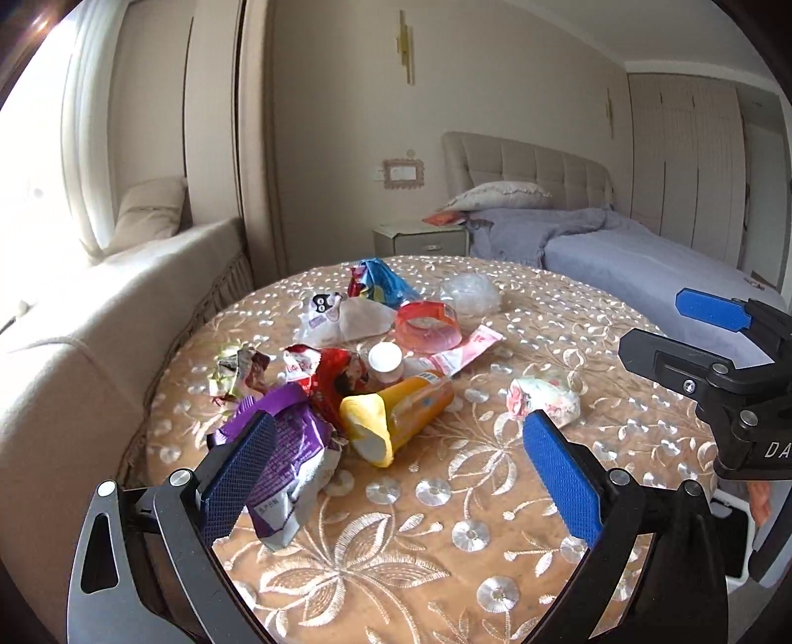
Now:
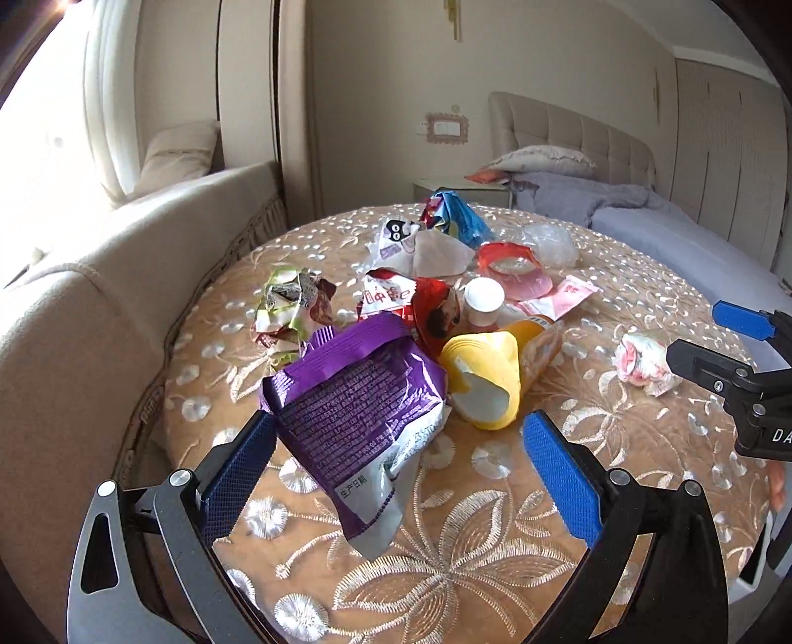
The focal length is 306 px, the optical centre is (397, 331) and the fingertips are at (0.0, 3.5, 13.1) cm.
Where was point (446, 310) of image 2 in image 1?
[350, 374]
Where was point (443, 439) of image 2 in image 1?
[345, 474]
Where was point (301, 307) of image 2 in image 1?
[237, 378]
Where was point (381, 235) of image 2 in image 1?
[310, 307]
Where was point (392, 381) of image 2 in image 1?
[292, 434]
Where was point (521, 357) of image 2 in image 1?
[390, 413]
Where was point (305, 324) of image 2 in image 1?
[241, 391]
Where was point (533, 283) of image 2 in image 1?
[447, 336]
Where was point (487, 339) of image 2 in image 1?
[362, 400]
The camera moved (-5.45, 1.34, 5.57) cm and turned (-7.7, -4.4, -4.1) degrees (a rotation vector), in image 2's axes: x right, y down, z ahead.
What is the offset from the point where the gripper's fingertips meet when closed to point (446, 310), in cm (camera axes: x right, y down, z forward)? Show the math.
Match in image 1: (350, 374)
Lens distortion: small
With the camera's turn undone = (350, 374) rotated by (7.7, 4.4, 4.1) degrees = (373, 330)
Shift in x = 373 - 446 = -73 px
Pixels from centre = 373 - 397 = -24 px
Depth = (focal length * move right - pixels from centre * move ahead) / shift = (306 * (-5.45) - (-24) * 5.57) / (-73) = (-1667.7 - (-133.68)) / (-73) = -1534.02 / (-73) = 21.0 cm
Right of the camera = (x - centre x) * depth / focal length = (446 - 397) * 21.0 / 306 = 3.4 cm
Down from the camera = (y - centre y) * depth / focal length = (310 - 331) * 21.0 / 306 = -1.4 cm
Offset = (right, down, depth) - fingertips = (3.4, -1.4, 21.0) - (0.0, 3.5, 13.1) = (3.4, -4.9, 7.9) cm
Would the fingertips close on that exact spot? no
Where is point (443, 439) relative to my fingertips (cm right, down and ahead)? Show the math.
Match in image 1: (345, 474)
Lens distortion: too large to triangulate
Estimated depth ~ 16.5 cm
Right of the camera ~ 2.6 cm
Down from the camera ~ 6.1 cm
Offset = (right, down, depth) - fingertips = (2.6, 6.1, 16.5) - (0.0, 3.5, 13.1) = (2.6, 2.6, 3.4) cm
Would the fingertips close on that exact spot? no
